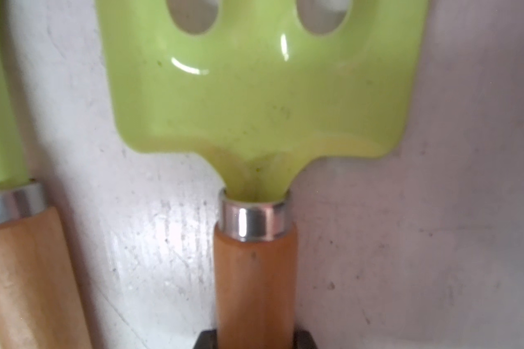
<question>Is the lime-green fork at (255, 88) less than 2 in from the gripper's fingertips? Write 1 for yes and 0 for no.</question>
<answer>0</answer>
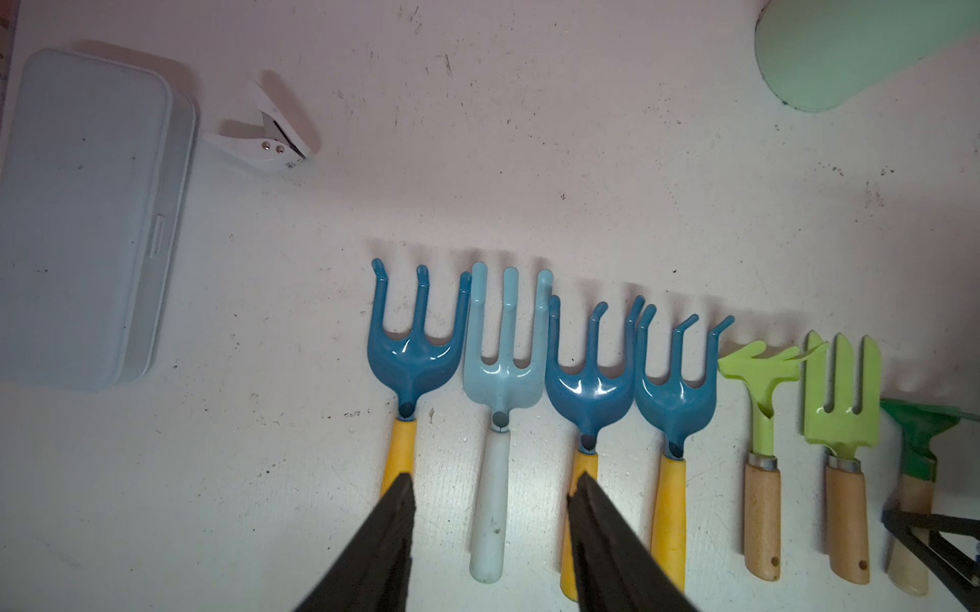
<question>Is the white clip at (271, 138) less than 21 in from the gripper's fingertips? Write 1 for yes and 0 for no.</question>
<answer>1</answer>
